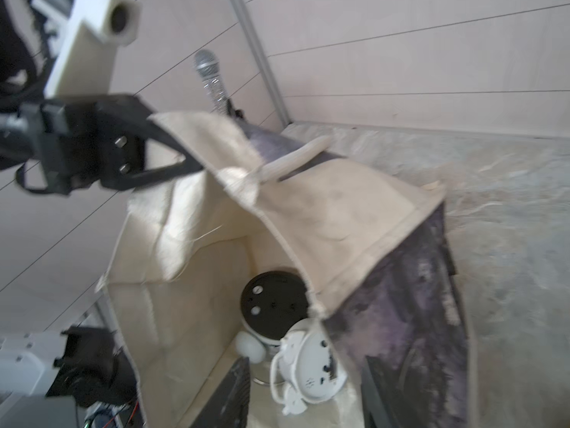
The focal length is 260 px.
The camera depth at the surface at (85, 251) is 676 millimetres.
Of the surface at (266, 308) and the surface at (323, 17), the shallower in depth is the surface at (266, 308).
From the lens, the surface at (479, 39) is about 432 millimetres away.
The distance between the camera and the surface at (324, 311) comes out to 146 millimetres.
